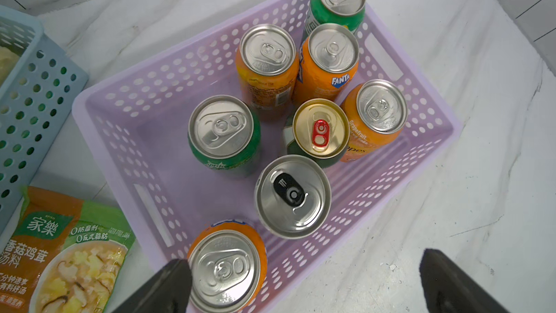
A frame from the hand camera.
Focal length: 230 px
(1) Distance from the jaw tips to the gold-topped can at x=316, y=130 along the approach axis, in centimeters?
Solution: ~12.6 cm
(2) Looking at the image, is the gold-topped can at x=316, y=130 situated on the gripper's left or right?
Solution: Right
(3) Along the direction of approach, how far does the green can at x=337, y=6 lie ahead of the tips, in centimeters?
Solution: ~21.6 cm
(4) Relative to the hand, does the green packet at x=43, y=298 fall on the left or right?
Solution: Left
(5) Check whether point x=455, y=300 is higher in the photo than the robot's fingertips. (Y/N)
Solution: N
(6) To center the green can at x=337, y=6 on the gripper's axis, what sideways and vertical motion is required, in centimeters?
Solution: 4.7 cm right, 9.1 cm up
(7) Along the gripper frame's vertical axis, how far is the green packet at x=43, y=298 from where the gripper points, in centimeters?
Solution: 15.4 cm down
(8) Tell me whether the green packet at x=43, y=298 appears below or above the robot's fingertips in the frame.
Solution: Below
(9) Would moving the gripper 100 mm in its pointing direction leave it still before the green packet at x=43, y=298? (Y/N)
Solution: N
